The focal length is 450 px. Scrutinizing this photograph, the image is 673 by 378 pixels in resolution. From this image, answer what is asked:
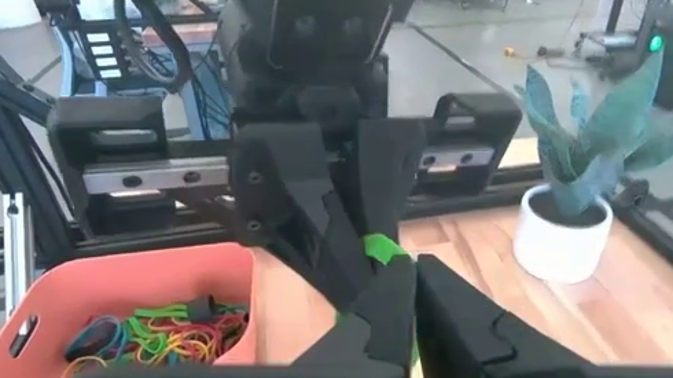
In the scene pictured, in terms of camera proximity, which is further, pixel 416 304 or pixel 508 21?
pixel 508 21

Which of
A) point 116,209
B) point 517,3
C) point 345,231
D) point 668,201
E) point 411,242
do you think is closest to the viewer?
point 345,231

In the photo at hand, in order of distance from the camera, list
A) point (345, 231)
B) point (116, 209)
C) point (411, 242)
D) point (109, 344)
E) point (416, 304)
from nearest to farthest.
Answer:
point (416, 304)
point (345, 231)
point (116, 209)
point (109, 344)
point (411, 242)

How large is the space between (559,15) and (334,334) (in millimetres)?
5247

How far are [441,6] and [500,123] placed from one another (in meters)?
5.363

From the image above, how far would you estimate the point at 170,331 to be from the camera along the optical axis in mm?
426

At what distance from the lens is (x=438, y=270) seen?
3.67 inches

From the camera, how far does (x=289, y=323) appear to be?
46.8 centimetres

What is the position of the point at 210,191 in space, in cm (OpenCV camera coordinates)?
(-5.1, 0.1, 18.6)

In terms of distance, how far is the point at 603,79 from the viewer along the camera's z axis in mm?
3475

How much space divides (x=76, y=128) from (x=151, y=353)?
1.052 ft

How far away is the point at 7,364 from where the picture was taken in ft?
1.200

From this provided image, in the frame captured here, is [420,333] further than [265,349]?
No

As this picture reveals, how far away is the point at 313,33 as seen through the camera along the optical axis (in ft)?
0.558

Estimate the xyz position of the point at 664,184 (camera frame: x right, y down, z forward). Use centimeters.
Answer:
(173.0, -2.4, 222.6)

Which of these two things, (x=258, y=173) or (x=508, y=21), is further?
(x=508, y=21)

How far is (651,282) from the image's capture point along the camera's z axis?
1.567 feet

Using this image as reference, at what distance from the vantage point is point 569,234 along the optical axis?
1.510 ft

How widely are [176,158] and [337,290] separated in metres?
0.079

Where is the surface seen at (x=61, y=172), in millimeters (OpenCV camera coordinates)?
(-90, -5, 154)

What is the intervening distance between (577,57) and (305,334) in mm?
4263

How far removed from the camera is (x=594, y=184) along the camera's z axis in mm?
435

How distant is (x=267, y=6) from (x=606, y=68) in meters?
4.280
